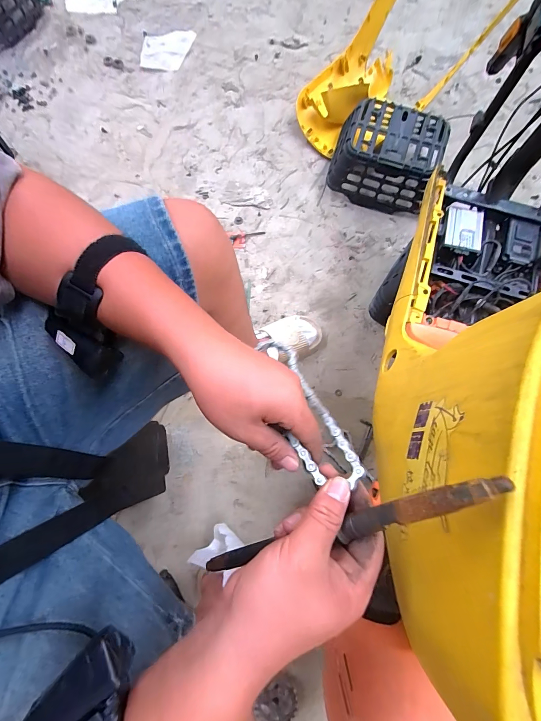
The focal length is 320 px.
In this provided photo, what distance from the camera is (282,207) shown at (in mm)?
982

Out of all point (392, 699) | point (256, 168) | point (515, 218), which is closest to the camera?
point (392, 699)

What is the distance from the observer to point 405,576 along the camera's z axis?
275 mm

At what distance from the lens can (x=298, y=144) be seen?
106.3 cm

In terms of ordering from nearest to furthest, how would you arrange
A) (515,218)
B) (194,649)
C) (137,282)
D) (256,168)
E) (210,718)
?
1. (210,718)
2. (194,649)
3. (137,282)
4. (515,218)
5. (256,168)

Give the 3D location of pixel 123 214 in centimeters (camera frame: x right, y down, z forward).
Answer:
(-15.6, -15.5, 33.7)

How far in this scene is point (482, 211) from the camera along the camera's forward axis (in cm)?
64.4

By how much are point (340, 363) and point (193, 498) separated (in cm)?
50.4

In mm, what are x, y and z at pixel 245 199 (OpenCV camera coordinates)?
(-78, -499, 980)

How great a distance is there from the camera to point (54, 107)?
3.421 ft

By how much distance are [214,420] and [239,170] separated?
997 mm

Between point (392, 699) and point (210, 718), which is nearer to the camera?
point (210, 718)

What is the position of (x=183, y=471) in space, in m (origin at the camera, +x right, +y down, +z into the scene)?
(-0.211, 0.269, 0.768)

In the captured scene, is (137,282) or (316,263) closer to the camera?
(137,282)

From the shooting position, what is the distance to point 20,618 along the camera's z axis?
0.28 meters

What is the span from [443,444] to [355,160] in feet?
2.99

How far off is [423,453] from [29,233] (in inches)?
15.41

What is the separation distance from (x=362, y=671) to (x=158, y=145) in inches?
53.49

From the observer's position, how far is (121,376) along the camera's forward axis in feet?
1.23

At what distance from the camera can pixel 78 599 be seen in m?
0.32

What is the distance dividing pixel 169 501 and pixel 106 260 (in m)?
0.65

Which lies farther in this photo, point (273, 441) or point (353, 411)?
point (353, 411)

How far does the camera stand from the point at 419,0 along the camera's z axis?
131.8 cm
